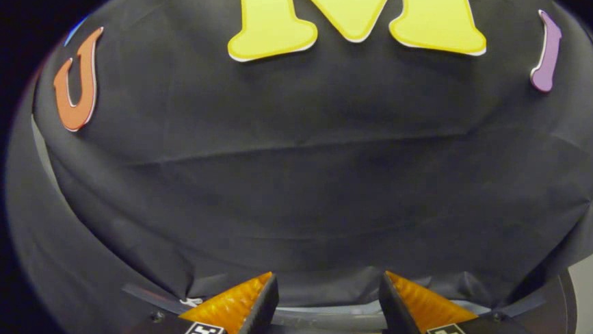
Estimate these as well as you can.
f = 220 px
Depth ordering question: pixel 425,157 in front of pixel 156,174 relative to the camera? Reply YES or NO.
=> YES.
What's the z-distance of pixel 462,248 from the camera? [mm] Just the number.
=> 481
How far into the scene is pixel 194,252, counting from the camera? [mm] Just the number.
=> 634
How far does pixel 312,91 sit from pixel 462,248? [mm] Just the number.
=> 650
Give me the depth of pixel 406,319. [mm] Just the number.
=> 70
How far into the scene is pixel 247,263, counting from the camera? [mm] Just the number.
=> 626
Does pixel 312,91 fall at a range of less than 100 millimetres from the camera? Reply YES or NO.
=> NO.
